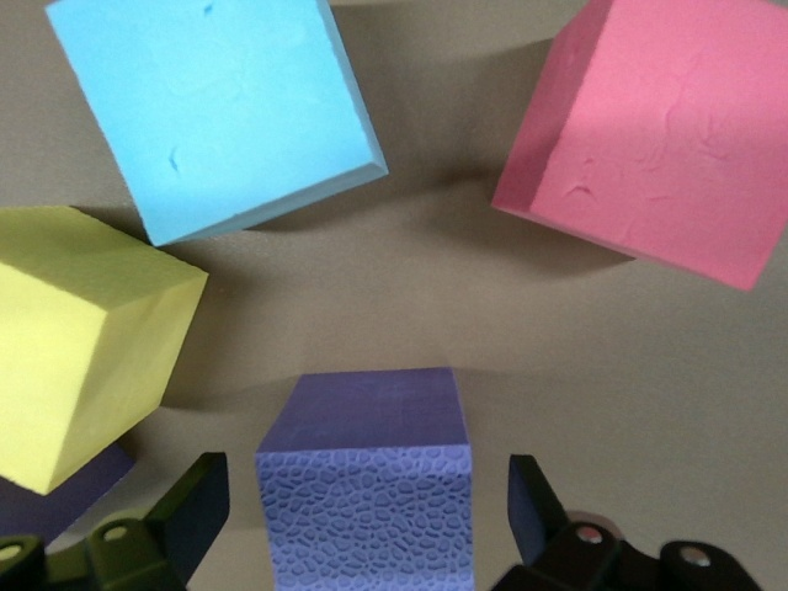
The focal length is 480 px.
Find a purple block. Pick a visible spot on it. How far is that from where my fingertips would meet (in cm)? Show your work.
Where the fingertips would meet: pixel (368, 481), depth ~ 16.4 cm
Purple block: pixel (365, 454), depth ~ 13.1 cm
Ahead = object depth - fingertip depth = 13.1 - 16.4 = -3.3 cm
Right of the fingertips ~ 0.1 cm
Down from the fingertips ~ -2.0 cm
Distance = sqrt(ahead**2 + right**2 + down**2) = sqrt((-3.3)**2 + 0.1**2 + (-2.0)**2) = 3.9 cm
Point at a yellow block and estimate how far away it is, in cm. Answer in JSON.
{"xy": [96, 307], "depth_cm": 12.3}
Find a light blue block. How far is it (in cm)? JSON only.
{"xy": [228, 107], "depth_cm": 11.3}
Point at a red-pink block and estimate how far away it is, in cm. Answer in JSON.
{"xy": [649, 153], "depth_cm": 11.1}
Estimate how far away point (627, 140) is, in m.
0.111
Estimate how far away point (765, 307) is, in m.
0.177
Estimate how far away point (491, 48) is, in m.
0.161
